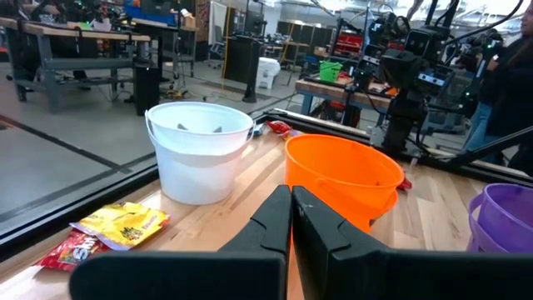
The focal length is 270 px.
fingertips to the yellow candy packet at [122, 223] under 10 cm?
No
